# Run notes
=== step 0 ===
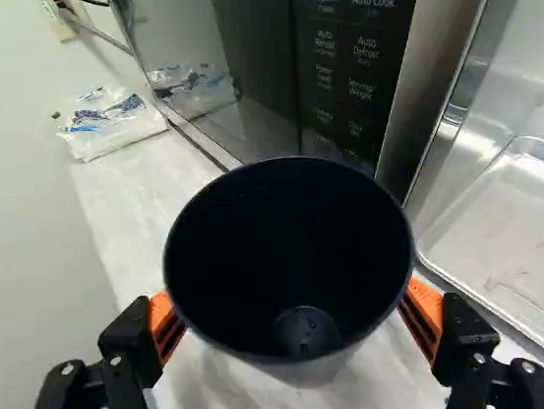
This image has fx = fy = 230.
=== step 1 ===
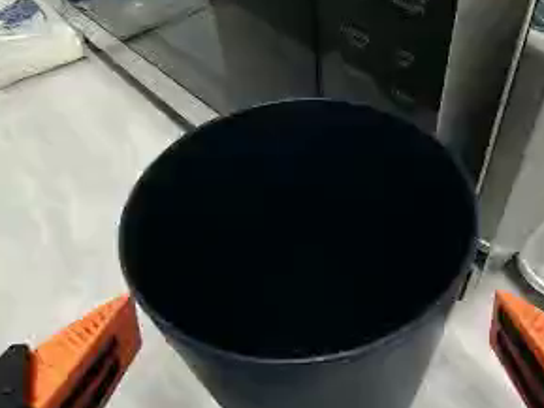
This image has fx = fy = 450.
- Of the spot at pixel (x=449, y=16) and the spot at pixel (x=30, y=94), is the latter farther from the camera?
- yes
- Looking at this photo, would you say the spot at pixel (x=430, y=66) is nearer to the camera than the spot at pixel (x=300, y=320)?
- yes
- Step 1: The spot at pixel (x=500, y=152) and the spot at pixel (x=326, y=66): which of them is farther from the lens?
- Looks like the spot at pixel (x=326, y=66).
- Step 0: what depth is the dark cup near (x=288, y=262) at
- It's about 17.6cm away.
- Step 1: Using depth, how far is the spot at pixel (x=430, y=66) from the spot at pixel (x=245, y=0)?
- Straight line: 11.3cm.
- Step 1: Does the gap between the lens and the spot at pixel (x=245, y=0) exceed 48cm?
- no
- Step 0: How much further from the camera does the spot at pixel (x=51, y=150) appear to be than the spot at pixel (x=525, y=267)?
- 30.5cm more distance.
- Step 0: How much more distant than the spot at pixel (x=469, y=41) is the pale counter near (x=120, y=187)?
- Approximately 31.9cm.
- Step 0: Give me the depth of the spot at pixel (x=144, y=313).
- That's 11.9cm.
